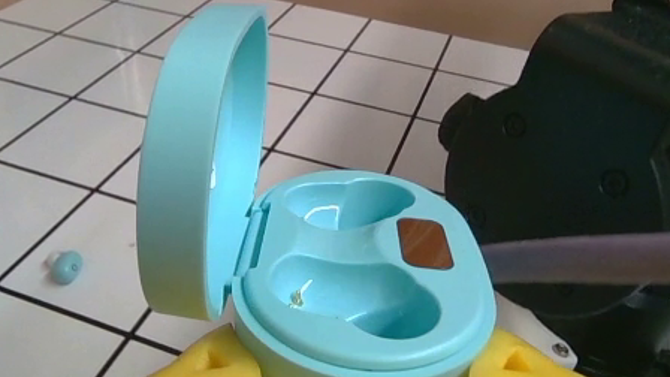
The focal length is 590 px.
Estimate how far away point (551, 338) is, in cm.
21.8
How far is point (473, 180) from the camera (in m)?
0.16
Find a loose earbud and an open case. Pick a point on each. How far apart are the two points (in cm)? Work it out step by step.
Loose earbud: at (68, 267), depth ≈ 36.9 cm
Open case: at (365, 295), depth ≈ 9.3 cm
Gap in the image plane ≈ 18.4 cm
Depth gap = 36.9 − 9.3 = 27.6 cm
Distance = √(gap in the image plane² + depth gap²) = √(18.4² + 27.6²) = 33.2 cm
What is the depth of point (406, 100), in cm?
57.6
